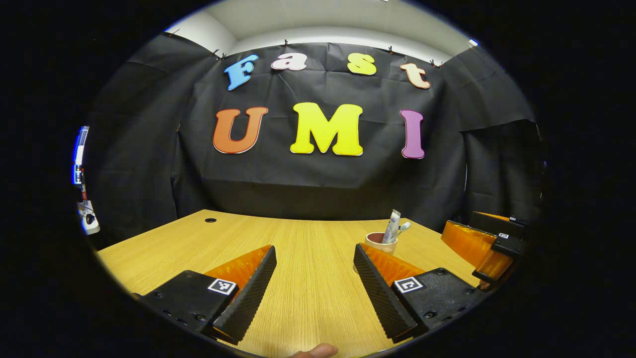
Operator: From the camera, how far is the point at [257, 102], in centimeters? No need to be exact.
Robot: Somewhere near 52 centimeters.
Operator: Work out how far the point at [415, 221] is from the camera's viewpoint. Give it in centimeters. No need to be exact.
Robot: Around 54 centimeters.
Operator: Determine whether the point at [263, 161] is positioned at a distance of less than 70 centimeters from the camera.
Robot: Yes
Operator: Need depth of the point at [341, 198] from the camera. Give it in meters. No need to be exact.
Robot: Estimated at 0.56 meters.
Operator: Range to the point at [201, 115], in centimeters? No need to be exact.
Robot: Its depth is about 48 centimeters.
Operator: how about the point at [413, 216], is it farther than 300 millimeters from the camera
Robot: Yes
